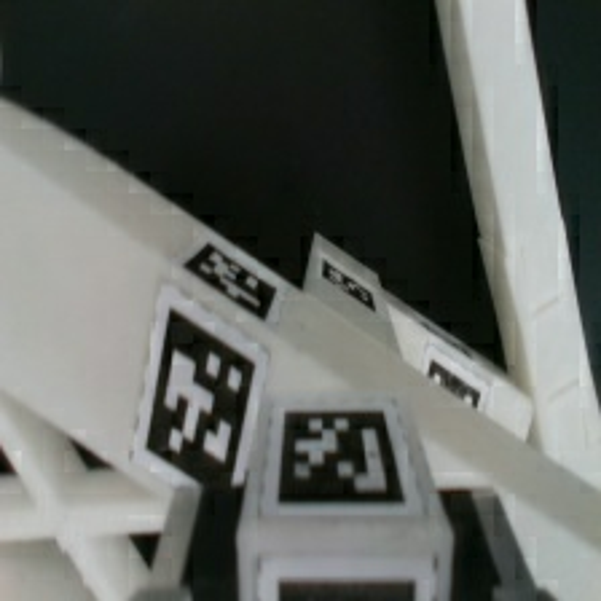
Prompt: Give me the depth of the rail at pixel (505, 162). Round it.
Response: 15 cm from the camera.

Prompt: The spot at (38, 462) is how far from the camera? Round it.
Response: Estimated at 11 cm.

Prompt: What distance separates the spot at (183, 444) from the camera? Round it.
Response: Its depth is about 10 cm.

